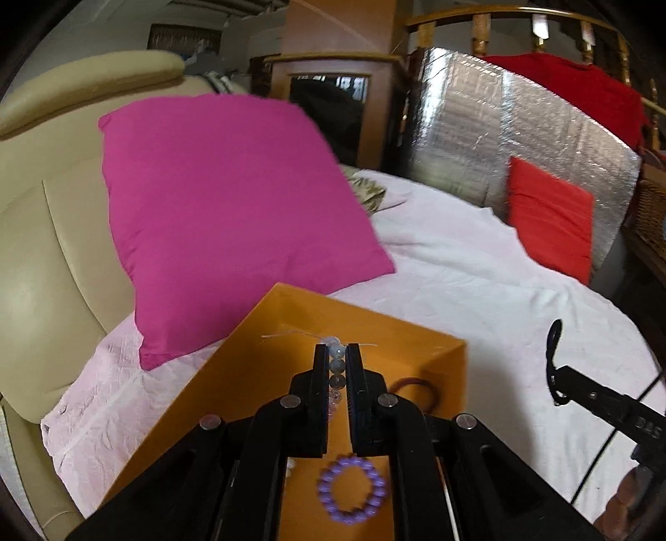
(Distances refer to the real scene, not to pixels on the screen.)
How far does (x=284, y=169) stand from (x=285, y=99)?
632mm

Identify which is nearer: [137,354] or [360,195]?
[137,354]

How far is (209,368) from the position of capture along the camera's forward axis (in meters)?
0.185

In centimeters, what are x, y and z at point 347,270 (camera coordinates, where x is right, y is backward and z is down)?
(2.1, -35.2, -2.1)

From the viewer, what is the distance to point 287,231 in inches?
11.11

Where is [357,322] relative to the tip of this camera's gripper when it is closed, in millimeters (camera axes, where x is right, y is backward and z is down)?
(25, -119, 1)

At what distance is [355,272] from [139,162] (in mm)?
318

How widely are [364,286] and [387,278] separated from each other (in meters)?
0.053

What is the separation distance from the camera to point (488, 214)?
21.16 inches

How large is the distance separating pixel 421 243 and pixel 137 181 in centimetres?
48.2

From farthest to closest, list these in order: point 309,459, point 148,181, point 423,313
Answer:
point 423,313 → point 148,181 → point 309,459

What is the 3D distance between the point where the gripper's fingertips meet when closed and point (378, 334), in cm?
12.6

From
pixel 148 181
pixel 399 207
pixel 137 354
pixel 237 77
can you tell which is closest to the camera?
pixel 148 181

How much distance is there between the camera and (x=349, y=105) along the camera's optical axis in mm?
647

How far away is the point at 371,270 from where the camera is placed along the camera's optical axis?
0.388 m

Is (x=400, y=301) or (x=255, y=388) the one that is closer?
(x=255, y=388)

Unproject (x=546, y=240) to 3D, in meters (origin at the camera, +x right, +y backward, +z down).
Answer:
(0.678, -0.588, -0.144)

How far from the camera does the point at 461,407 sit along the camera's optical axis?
16.0cm

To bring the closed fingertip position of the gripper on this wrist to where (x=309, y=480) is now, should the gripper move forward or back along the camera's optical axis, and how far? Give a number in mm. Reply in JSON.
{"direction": "forward", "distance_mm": 29}

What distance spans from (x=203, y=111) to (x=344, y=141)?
583 millimetres

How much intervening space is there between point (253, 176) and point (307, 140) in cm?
13.9

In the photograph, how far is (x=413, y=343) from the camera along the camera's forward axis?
23.5 cm

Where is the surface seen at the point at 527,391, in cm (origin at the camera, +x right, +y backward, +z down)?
(24.5, -23.1, 13.3)

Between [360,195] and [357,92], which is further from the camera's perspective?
[357,92]

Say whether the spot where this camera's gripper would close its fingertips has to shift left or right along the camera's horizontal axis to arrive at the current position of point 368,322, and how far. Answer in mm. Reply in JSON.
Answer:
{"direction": "right", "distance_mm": 35}

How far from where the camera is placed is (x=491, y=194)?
79.5 cm

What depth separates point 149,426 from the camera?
173mm
